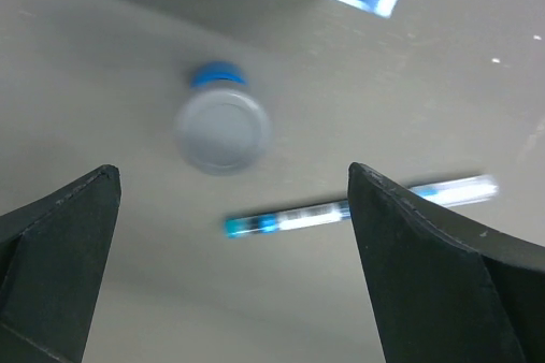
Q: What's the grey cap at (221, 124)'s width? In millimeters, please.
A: 31 millimeters.
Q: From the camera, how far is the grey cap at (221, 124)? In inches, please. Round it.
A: 6 inches.
